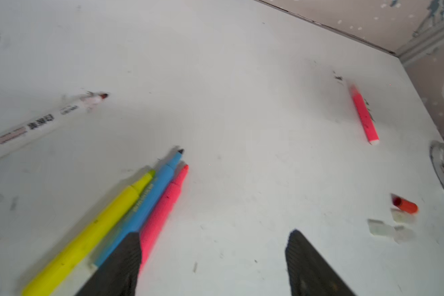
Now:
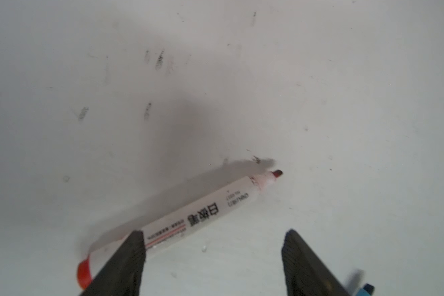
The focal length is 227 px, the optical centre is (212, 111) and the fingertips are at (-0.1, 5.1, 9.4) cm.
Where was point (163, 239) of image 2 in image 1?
[6, 139]
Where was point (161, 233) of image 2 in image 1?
[4, 136]
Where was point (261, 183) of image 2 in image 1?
[89, 101]
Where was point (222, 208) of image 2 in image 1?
[57, 116]
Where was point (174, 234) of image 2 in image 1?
[16, 135]
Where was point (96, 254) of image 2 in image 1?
out of view
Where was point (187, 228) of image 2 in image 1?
[28, 130]
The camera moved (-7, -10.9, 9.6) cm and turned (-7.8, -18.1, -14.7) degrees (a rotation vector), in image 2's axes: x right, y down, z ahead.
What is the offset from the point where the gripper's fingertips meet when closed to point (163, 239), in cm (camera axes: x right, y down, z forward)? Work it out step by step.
In image 1: (6, 139)
Lens distortion: small
Without the rotation = (6, 139) rotated by (7.8, 18.1, 14.7) degrees = (112, 70)
Parallax in y = 70 - 239 = -169 px
Pixels from centre = 70 - 111 = -41 px
Depth = (focal length · move down - pixels from centre · move ahead) / parallax = (227 · (-10.9) - (-41) · 9.6) / (-169) = (-2474.3 - (-393.6)) / (-169) = -2080.7 / (-169) = 12.3 cm
Right of the camera ≈ -2.7 cm
Down from the camera ≈ 6.5 cm
From the fingertips = (right, down, depth) - fingertips = (-2.7, 6.5, 12.3) - (-0.1, 5.1, 9.4) = (-2.6, 1.4, 2.9) cm
Between the fingers? no
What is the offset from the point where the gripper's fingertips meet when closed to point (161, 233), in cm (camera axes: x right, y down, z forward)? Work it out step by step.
In image 1: (4, 136)
Lens distortion: small
Without the rotation = (4, 136) rotated by (7.8, 18.1, 14.7) degrees = (111, 68)
Parallax in y = 68 - 233 = -165 px
Pixels from centre = 68 - 111 = -43 px
Depth = (focal length · move down - pixels from centre · move ahead) / parallax = (227 · (-10.9) - (-43) · 9.6) / (-165) = (-2474.3 - (-412.8)) / (-165) = -2061.5 / (-165) = 12.5 cm
Right of the camera ≈ -2.8 cm
Down from the camera ≈ 6.3 cm
From the fingertips = (right, down, depth) - fingertips = (-2.8, 6.3, 12.5) - (-0.1, 5.1, 9.4) = (-2.7, 1.2, 3.1) cm
Between the fingers? no
